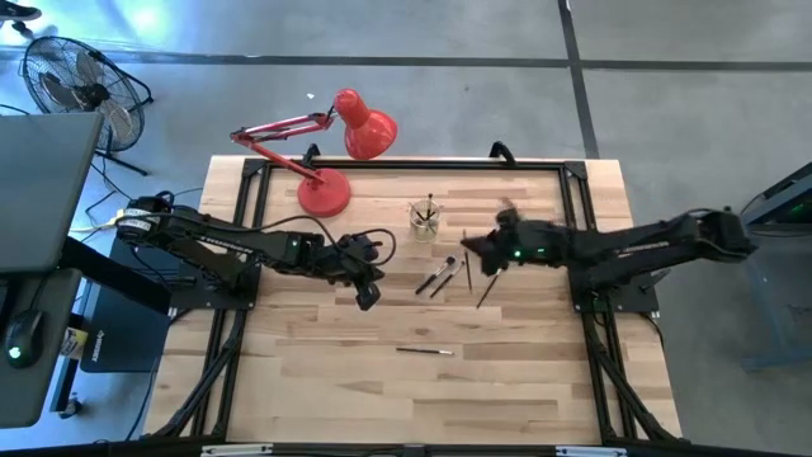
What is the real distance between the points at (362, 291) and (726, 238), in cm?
66.9
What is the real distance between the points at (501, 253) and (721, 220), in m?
0.390
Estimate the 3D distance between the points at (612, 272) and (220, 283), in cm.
86.5
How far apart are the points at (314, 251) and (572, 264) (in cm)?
49.6
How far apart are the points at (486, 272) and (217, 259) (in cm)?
57.7
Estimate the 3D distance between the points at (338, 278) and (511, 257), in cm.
36.6
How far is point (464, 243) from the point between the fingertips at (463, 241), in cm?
0.9
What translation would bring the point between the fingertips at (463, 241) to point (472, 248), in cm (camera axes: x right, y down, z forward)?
1.7, 1.4, -2.1
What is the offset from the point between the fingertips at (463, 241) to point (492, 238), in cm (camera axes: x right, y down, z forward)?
6.1, -0.9, -3.1
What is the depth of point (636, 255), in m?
0.854
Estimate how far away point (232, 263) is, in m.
0.910
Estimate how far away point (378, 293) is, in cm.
82.1
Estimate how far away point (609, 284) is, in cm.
89.8
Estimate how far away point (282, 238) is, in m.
0.743
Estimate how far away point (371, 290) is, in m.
0.822
